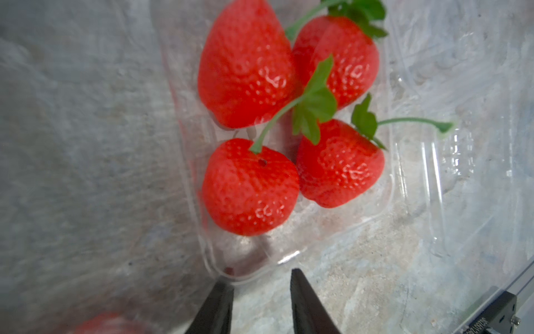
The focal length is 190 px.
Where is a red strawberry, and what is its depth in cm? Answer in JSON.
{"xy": [249, 82], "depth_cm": 6.5}
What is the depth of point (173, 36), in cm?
8.0
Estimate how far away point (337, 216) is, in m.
0.127
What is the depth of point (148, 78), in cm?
7.9
